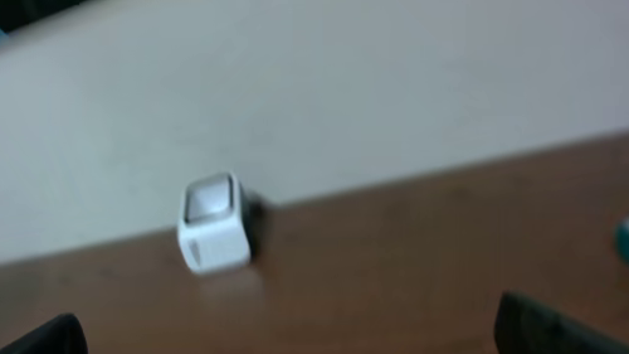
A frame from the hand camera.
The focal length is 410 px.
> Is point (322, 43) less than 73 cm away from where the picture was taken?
Yes.
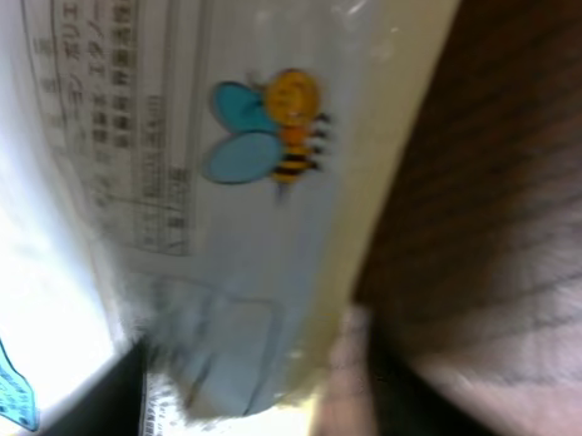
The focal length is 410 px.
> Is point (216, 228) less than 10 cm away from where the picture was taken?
Yes.
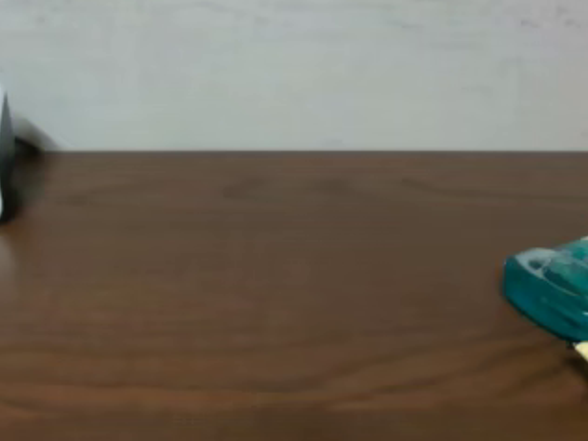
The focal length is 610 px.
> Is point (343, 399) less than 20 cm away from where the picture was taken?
No.
